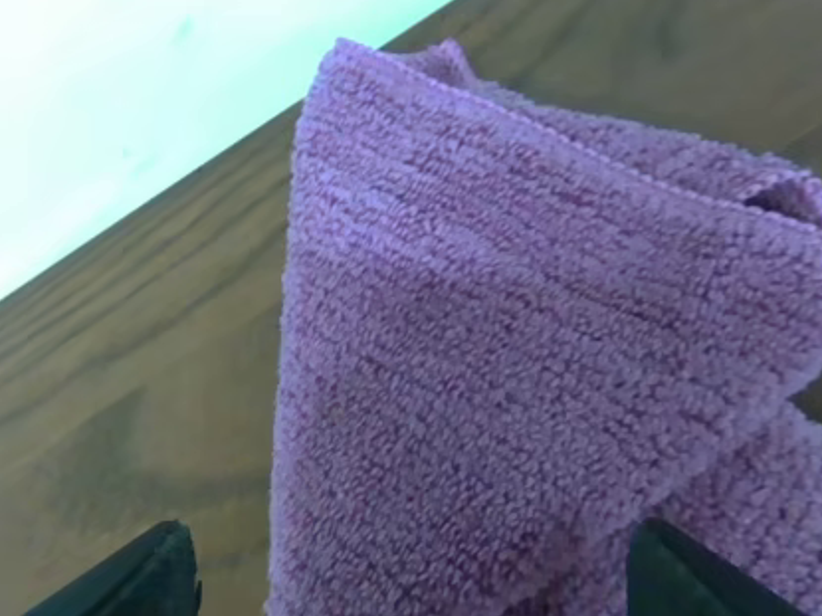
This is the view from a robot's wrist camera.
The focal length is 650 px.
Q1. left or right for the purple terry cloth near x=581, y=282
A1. The purple terry cloth near x=581, y=282? right.

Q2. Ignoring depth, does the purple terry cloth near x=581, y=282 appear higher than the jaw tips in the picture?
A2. Yes.

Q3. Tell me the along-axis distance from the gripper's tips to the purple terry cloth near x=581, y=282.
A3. I'd say 1.4 in.

